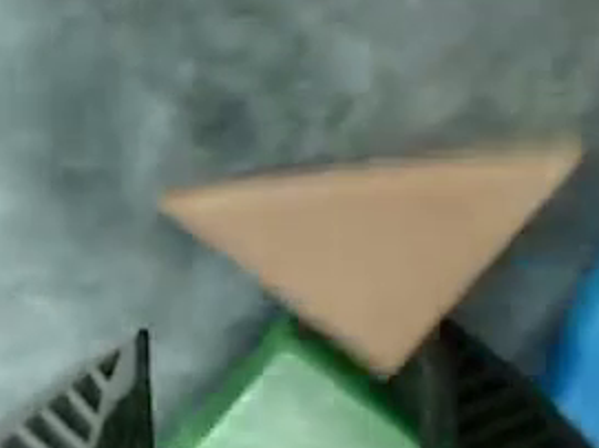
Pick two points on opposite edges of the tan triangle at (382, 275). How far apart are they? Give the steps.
True span ≈ 2.5 cm
Endpoints: (368, 159), (394, 373)
Span in the image = √((394 − 368)² + (373 − 159)²) = 216 px
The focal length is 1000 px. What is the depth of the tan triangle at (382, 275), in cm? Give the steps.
Depth = focal length × true span ÷ span in the image = 1000 × 2.5 ÷ 216 = 11.6 cm
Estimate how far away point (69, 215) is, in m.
0.120
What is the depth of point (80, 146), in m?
0.117
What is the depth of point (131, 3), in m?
0.110
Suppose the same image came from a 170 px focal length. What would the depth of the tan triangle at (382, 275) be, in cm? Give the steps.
Depth = focal length × true span ÷ span in the image = 170 × 2.5 ÷ 216 = 2.0 cm
